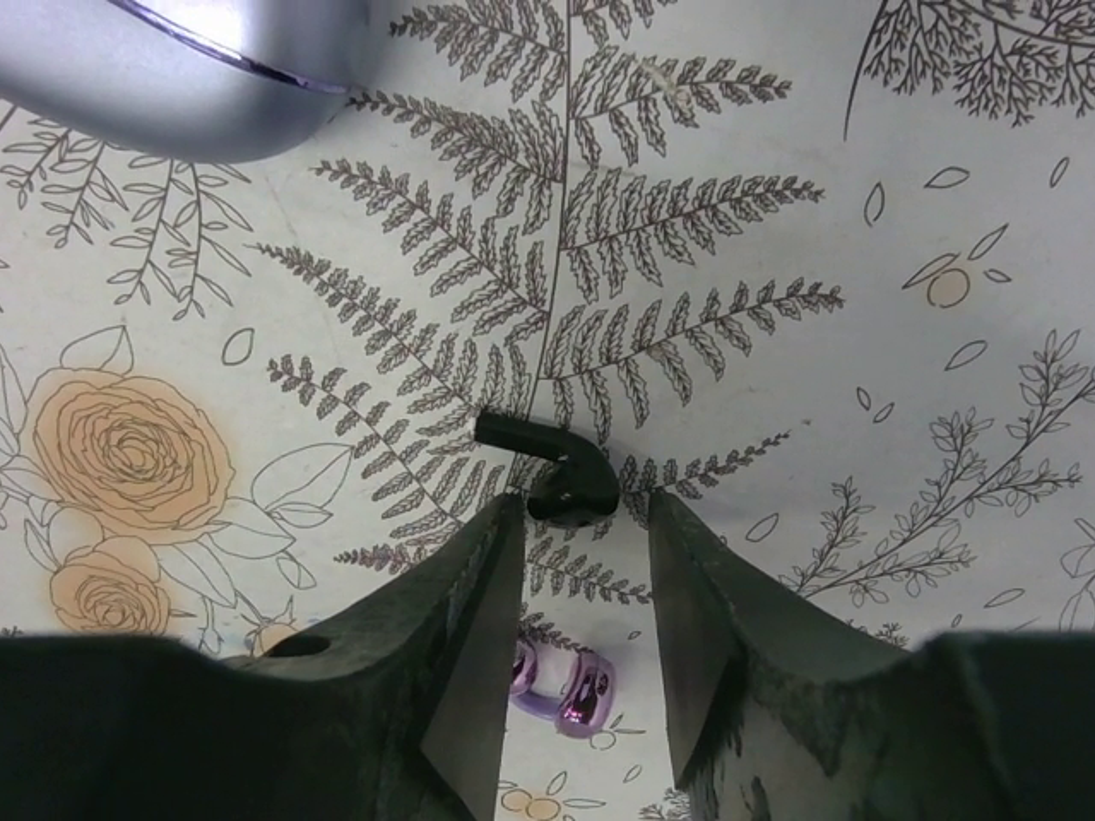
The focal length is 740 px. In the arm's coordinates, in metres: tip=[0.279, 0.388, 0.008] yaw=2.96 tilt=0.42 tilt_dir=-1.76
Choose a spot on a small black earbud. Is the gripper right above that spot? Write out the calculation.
Small black earbud: at (563, 466)
Going straight down, the gripper lands at: (584, 509)
Gap right in the image ≈ -0.004 m
Gap up in the image ≈ 0.011 m
Image right, in the arm's axes = (cos(yaw), sin(yaw)) = (cos(2.96), sin(2.96)) = (-0.984, 0.181)
Image up, in the arm's axes = (-sin(yaw), cos(yaw)) = (-0.181, -0.984)
Move = gap right × image right + gap up × image up = -0.004 × (-0.984, 0.181) + 0.011 × (-0.181, -0.984) = (0.002, -0.012) m
Target = tip + move = (0.279, 0.388) + (0.002, -0.012) = (0.281, 0.376) m
Length of the move = √(0.002² + (-0.012)²) = 0.012 m
Lined up (within 0.02 m)? 0.012 < 0.02, so yes
